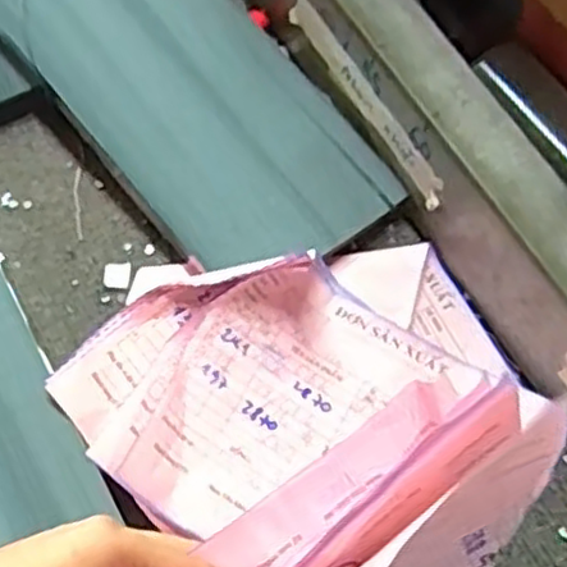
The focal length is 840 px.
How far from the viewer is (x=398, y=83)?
0.494 metres

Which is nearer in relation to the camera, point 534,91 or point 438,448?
point 438,448

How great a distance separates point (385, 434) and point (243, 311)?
147 millimetres

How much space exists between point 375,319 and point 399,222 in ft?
0.247

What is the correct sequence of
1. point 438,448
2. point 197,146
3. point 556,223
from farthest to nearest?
point 197,146
point 556,223
point 438,448

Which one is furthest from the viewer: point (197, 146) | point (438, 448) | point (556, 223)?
point (197, 146)

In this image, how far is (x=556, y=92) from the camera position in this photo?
0.529 meters

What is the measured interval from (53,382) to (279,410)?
0.124 metres

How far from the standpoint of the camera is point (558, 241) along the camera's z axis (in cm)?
45.2

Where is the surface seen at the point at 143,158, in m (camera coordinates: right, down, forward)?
(-0.086, -0.075, 0.518)

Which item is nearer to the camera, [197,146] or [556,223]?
[556,223]

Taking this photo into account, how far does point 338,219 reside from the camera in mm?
520

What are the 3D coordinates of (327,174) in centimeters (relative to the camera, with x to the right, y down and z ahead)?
(2.4, -6.3, 52.5)

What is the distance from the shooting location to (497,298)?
48.9 centimetres

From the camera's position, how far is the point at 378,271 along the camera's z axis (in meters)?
0.522

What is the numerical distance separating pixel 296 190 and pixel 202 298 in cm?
10.1

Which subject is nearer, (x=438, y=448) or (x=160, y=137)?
(x=438, y=448)

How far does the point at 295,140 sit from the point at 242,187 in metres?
0.044

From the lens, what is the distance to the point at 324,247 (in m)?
0.514

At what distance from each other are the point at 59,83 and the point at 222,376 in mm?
221

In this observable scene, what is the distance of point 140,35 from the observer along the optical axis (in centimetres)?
53.9

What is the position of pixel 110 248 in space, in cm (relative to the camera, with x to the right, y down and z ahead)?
(-10.7, -2.1, 51.8)

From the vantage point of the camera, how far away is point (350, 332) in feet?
1.603
